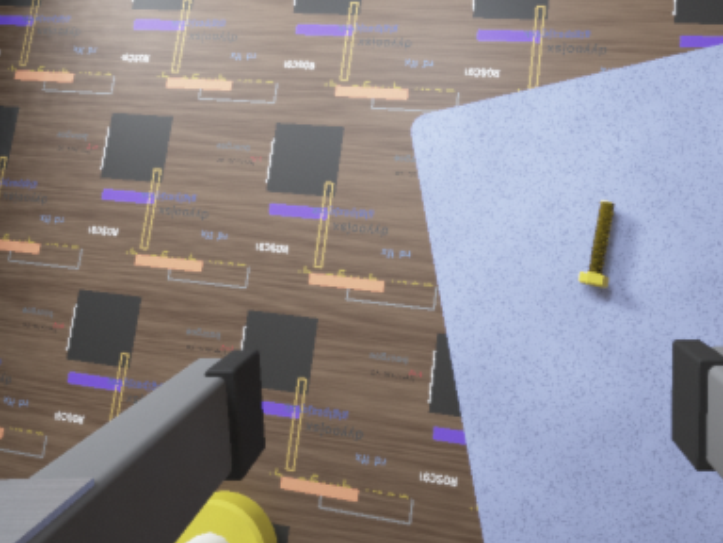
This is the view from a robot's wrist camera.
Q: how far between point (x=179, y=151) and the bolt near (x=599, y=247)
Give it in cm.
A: 36.7 centimeters
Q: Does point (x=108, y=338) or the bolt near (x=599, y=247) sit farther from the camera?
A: point (x=108, y=338)
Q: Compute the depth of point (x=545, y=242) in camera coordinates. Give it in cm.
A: 40.5 centimeters
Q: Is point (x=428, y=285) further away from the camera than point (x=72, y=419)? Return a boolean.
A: false
